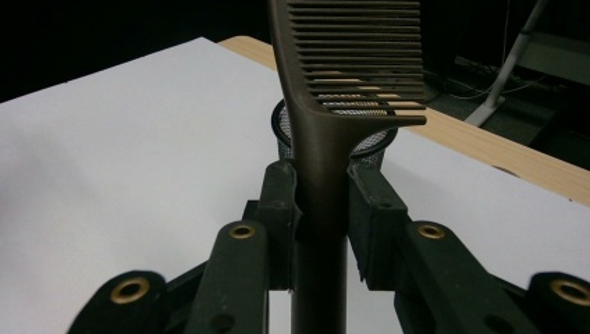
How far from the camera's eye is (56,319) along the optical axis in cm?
21.6

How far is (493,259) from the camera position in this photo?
0.24 metres

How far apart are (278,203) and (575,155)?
0.57 meters

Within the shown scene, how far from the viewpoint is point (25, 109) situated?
0.41 m

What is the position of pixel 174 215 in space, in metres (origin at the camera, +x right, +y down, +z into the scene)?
(-0.111, 0.045, 0.280)

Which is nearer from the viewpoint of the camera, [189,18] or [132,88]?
[132,88]

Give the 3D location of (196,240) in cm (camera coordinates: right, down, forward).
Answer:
(-8.4, 6.4, 26.1)

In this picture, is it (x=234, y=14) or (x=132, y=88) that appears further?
(x=234, y=14)

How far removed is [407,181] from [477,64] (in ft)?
5.80

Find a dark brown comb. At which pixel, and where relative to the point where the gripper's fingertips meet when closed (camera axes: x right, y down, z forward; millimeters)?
(327,105), offset (2, -26, -18)

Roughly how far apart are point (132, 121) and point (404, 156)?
33.7 centimetres

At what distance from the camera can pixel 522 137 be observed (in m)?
1.35

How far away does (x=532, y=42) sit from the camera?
1243 mm

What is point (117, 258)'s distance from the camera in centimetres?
25.0

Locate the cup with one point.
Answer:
(281, 125)

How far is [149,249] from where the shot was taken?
25.5cm

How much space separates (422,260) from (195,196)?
0.874ft

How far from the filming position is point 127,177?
0.32 meters

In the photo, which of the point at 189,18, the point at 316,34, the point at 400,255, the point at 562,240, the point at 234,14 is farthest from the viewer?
the point at 234,14
